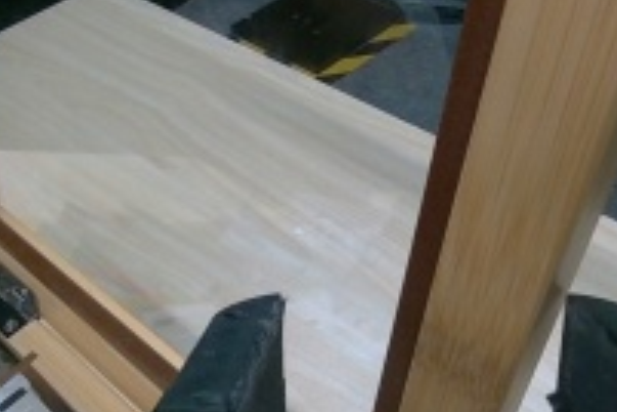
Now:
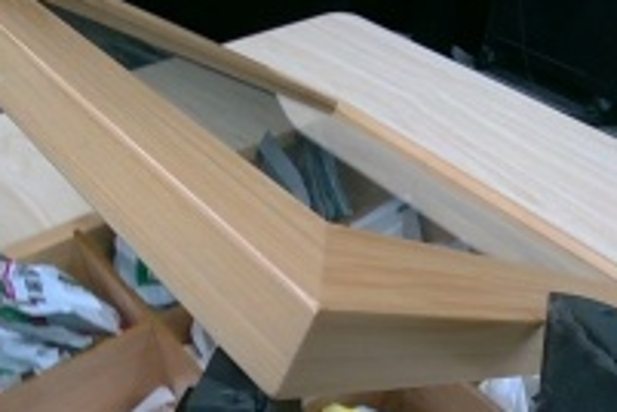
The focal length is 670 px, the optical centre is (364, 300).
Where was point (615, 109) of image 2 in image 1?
out of view
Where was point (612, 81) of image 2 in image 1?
out of view
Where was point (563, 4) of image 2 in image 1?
out of view
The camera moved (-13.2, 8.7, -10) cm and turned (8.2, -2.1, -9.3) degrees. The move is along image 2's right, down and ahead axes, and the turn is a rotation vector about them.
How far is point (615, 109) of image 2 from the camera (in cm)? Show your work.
Same point in image 1: out of view, so can't triangulate
Depth by eye ≈ 173.1 cm
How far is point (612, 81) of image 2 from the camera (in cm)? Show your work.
Same point in image 1: out of view, so can't triangulate
Depth by eye ≈ 169.8 cm
